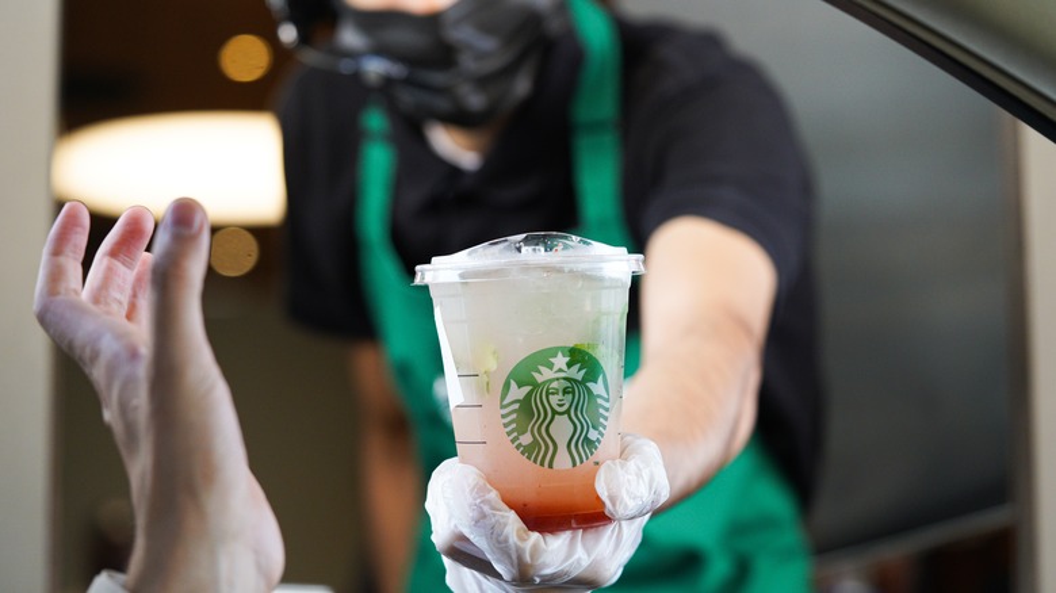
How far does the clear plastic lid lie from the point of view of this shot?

approx. 73.8 centimetres

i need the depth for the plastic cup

approx. 72.1 centimetres

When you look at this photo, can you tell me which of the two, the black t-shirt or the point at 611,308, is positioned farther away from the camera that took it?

the black t-shirt

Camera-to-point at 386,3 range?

approx. 124.8 centimetres

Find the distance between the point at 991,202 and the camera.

approx. 173.0 centimetres

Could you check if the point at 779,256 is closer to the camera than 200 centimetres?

yes

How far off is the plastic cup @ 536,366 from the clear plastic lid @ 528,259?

approx. 4.9 centimetres

